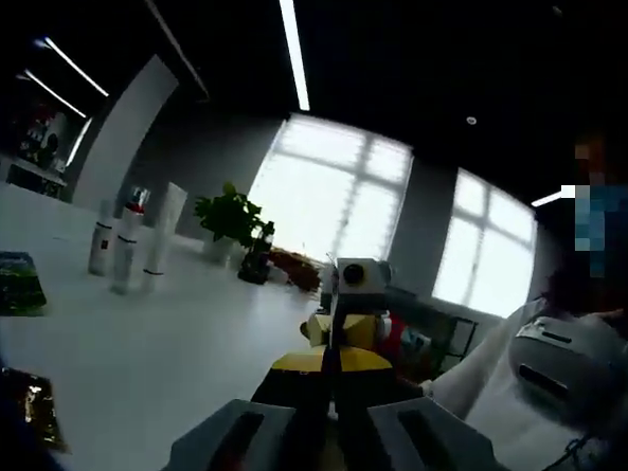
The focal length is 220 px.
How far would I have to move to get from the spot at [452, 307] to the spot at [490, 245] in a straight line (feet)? 3.2
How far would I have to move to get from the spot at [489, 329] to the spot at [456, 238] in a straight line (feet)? 4.3
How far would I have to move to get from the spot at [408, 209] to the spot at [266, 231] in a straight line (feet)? 6.4
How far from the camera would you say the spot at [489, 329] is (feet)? 6.7
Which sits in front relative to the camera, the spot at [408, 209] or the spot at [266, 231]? spot at [266, 231]
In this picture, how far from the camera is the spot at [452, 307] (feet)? 7.0
